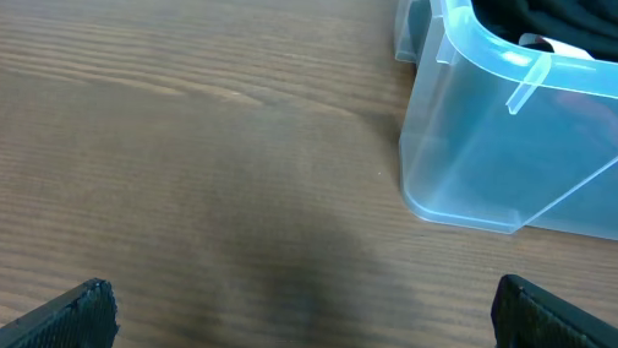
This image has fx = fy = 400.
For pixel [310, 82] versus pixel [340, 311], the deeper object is pixel [310, 82].
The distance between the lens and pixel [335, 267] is 0.234 m.
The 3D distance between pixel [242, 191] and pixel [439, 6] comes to 0.156 m.
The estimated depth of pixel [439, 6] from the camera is 0.182 m.
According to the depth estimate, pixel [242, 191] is 0.258 m from the camera.
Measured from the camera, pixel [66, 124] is 0.273 m away.
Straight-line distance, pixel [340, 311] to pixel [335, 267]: 0.025 m.
